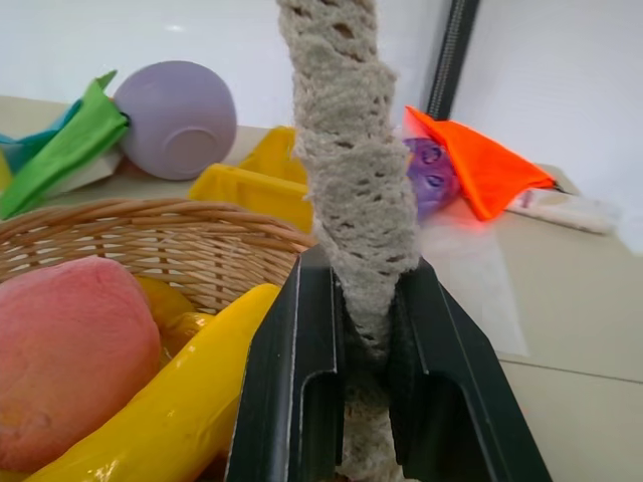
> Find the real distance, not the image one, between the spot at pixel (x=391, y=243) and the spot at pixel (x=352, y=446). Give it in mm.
I'd say 43 mm.
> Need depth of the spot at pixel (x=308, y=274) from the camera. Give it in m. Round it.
The camera is 0.07 m from the spot at pixel (x=308, y=274).
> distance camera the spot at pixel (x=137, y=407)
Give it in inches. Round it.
5 in.
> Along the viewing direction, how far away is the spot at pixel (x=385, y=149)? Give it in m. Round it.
Approximately 0.06 m.
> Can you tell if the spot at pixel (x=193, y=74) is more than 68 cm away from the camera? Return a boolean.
false
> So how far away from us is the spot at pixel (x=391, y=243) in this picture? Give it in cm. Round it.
6 cm, roughly.
